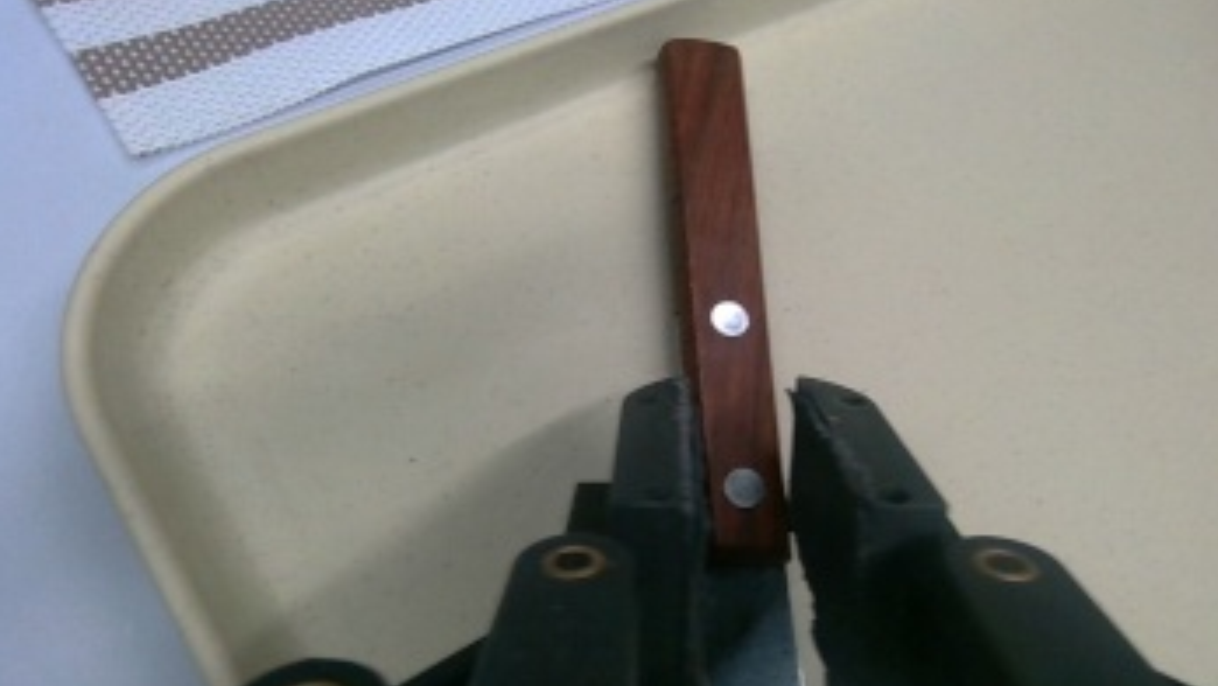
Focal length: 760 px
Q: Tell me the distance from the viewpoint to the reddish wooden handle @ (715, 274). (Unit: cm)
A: It's roughly 10.7cm from the lens.
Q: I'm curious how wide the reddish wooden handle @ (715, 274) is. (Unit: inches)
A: Approximately 0.5in.
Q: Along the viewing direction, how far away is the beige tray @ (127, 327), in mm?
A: About 103mm.
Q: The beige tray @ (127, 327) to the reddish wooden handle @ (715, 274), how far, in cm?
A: I get 8.1cm.
